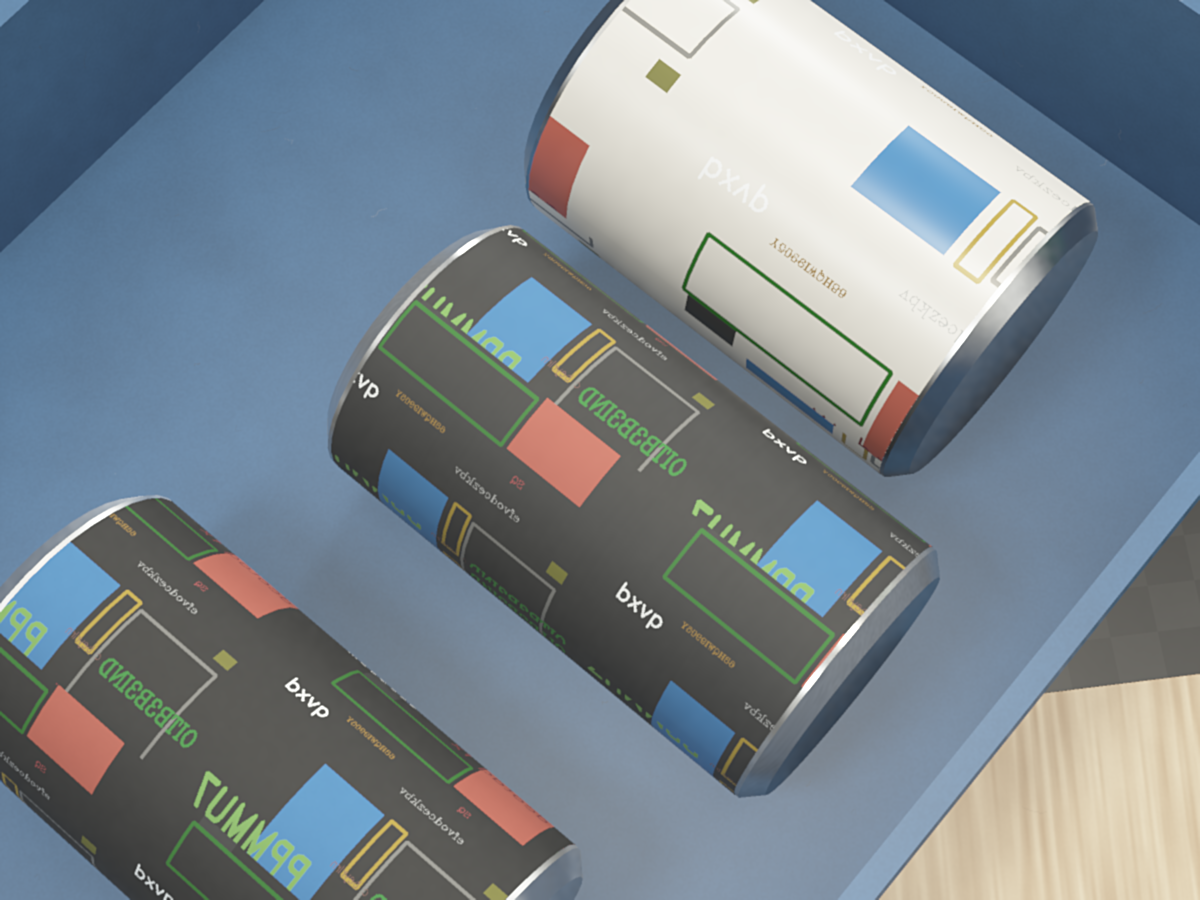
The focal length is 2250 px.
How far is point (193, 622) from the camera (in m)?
0.441
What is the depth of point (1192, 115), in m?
0.511
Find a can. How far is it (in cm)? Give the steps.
Location: (627, 505)
Endpoints: (382, 310), (860, 692)
Span in pixels = sqrt((860 - 382)**2 + (692 - 310)**2) = 612 px
Actual span ~ 12.8 cm
Depth = focal length * actual span / span in pixels = 2250 * 12.8 / 612 = 47.1 cm
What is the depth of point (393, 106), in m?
0.554
